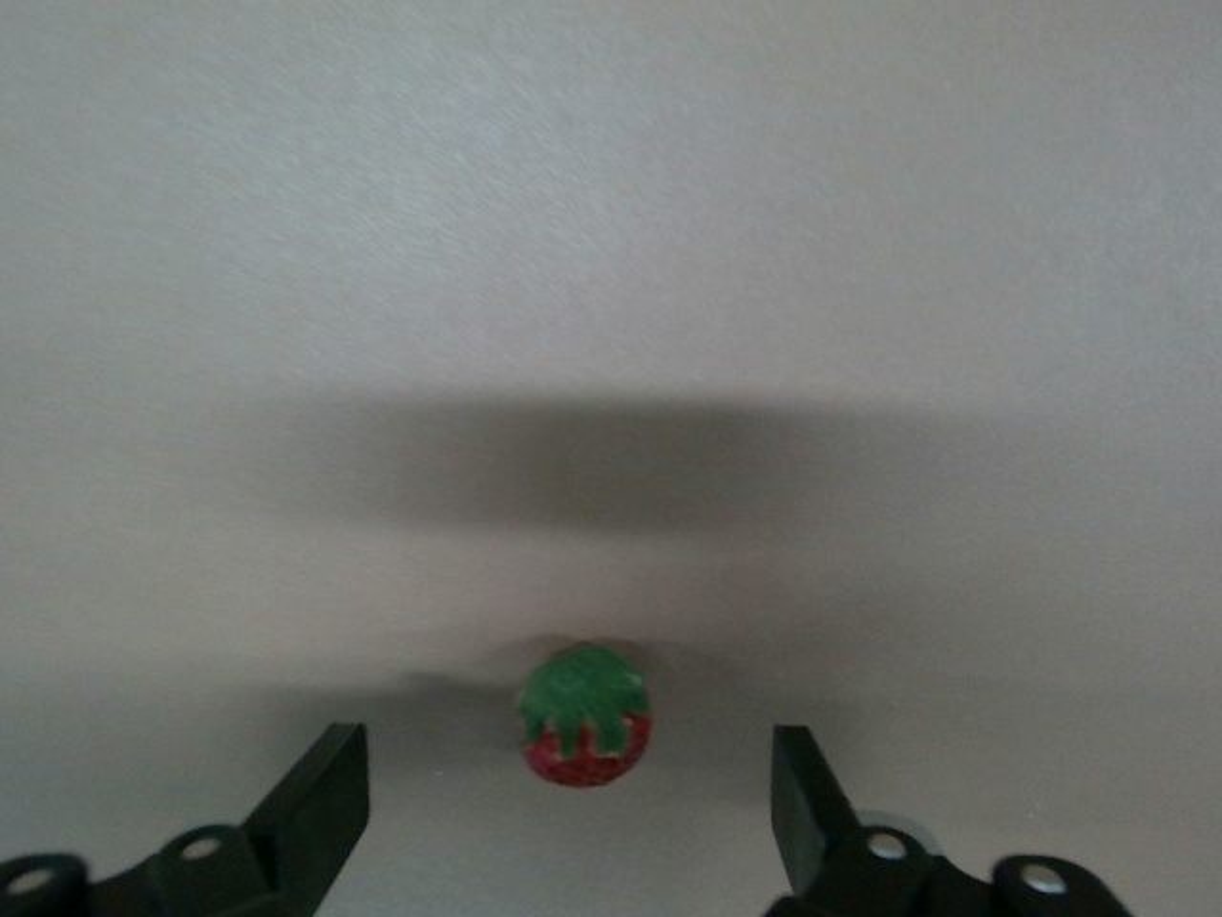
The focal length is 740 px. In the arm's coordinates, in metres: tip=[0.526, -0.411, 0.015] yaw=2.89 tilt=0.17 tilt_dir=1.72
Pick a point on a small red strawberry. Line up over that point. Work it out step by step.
Small red strawberry: at (583, 705)
Spot straight below the gripper: (570, 746)
Error right in the picture ≈ 0.004 m
Error up in the picture ≈ 0.010 m
Picture right, in the arm's axes = (cos(yaw), sin(yaw)) = (cos(2.89), sin(2.89)) = (-0.969, 0.249)
Picture up, in the arm's axes = (-sin(yaw), cos(yaw)) = (-0.249, -0.969)
Move = error right × picture right + error up × picture up = 0.004 × (-0.969, 0.249) + 0.010 × (-0.249, -0.969) = (-0.006, -0.009) m
New position = tip + move = (0.526, -0.411) + (-0.006, -0.009) = (0.520, -0.420) m
Length of the move = √((-0.006)² + (-0.009)²) = 0.011 m
Lined up before the move (within 0.02 m)? 0.011 < 0.02, so yes
